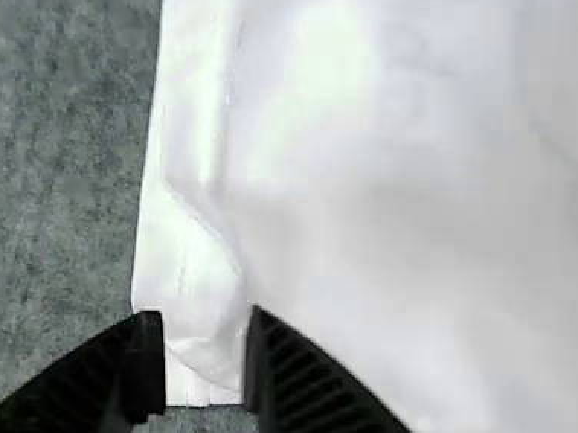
What's the camera depth reading for the point at (263, 209)? Tell me briefly.
0.208 meters.
What is the distance between the camera and the point at (472, 57)? Tell me briefly.
The camera is 0.207 meters from the point at (472, 57).
Quick one: depth of the point at (159, 258)? Tell me briefly.
Somewhere near 0.207 meters.
Where along the depth axis is the point at (374, 46), counting from the camera? Tell me briefly.
Close to 0.204 meters.
How far off is the point at (403, 400) from whoever took this picture? Tell me briefly.
It's 0.219 meters away.
depth from camera for the point at (365, 90)
Tell me briefly.
0.205 meters or so.
Estimate how far from the lens the point at (289, 168) is. Tell me briefly.
It's 0.207 meters away.
